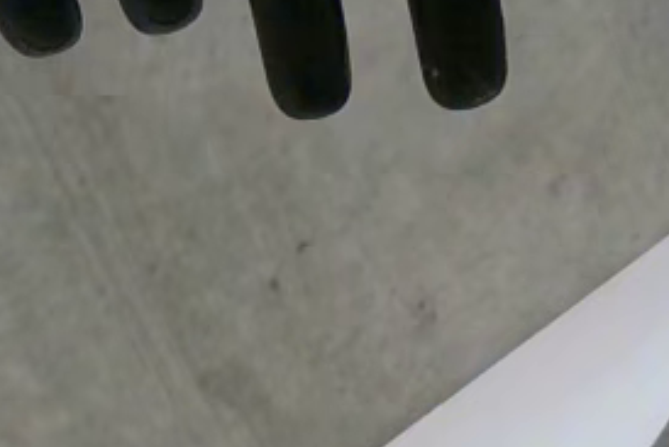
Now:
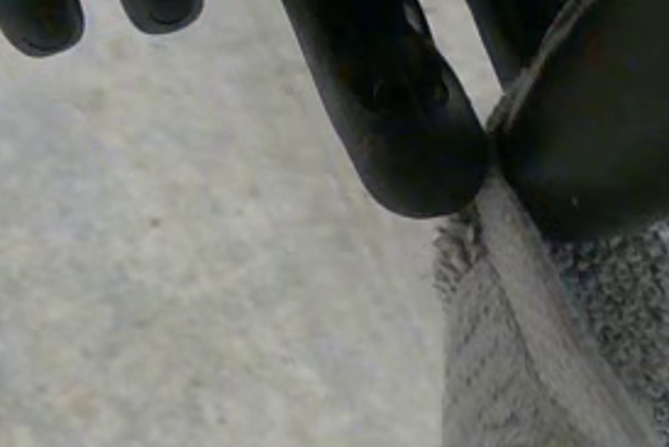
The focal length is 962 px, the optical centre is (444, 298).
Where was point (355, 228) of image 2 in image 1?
[72, 215]
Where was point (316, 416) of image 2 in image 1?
[29, 417]
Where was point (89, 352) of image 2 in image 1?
out of view
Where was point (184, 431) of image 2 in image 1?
out of view
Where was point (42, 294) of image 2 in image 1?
out of view
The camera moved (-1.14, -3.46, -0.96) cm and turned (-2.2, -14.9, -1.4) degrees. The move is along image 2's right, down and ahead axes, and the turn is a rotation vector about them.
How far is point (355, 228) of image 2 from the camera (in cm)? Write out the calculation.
Same point in image 1: (72, 215)
Lens distortion: small
Without the rotation = (72, 215) rotated by (2.2, 14.9, 1.4) degrees = (340, 178)
Parallax in y = 178 - 228 = -50 px
Pixels from centre = 178 - 298 = -120 px
Depth = (focal length · move down - pixels from centre · move ahead) / parallax = (962 · (-3.46) - (-120) · (-0.96)) / (-50) = (-3328.52 - 115.2) / (-50) = -3443.72 / (-50) = 68.9 cm
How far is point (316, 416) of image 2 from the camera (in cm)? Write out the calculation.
Same point in image 1: (29, 417)
Lens distortion: small
Without the rotation = (29, 417) rotated by (2.2, 14.9, 1.4) degrees = (300, 366)
Parallax in y = 366 - 416 = -50 px
Pixels from centre = 366 - 298 = 68 px
Depth = (focal length · move down - pixels from centre · move ahead) / parallax = (962 · (-3.46) - 68 · (-0.96)) / (-50) = (-3328.52 - (-65.28)) / (-50) = -3263.24 / (-50) = 65.3 cm
